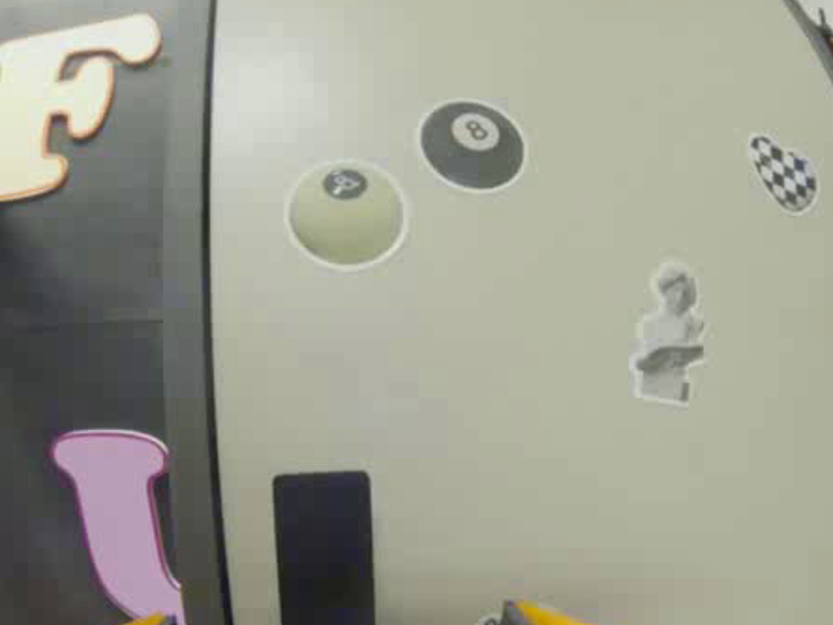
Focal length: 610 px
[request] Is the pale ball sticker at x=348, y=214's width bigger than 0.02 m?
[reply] yes
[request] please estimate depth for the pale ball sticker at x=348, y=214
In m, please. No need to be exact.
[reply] 0.18 m
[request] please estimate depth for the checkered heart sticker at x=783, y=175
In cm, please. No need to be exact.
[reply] 19 cm
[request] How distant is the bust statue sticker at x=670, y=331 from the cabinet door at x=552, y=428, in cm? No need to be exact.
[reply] 6 cm
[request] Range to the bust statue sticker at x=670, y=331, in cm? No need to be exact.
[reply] 18 cm
